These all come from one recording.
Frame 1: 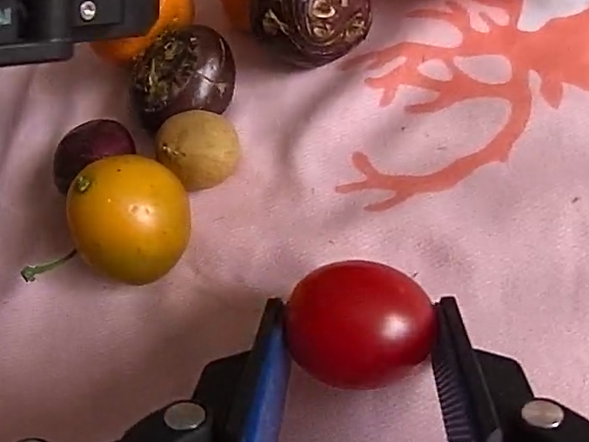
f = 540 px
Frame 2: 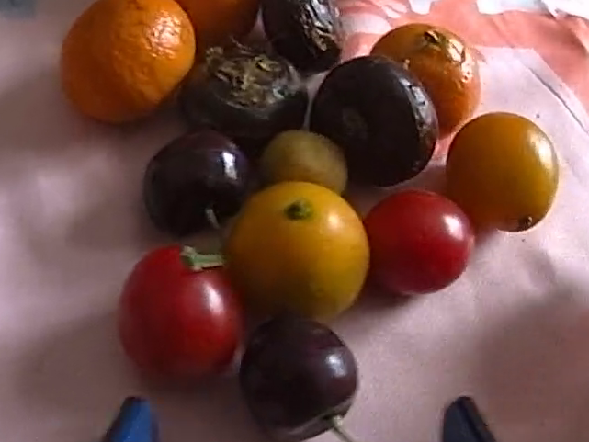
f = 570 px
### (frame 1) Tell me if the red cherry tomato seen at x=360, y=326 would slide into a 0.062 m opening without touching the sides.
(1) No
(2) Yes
2

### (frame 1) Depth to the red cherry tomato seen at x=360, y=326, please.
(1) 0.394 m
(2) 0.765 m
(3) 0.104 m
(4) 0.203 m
3

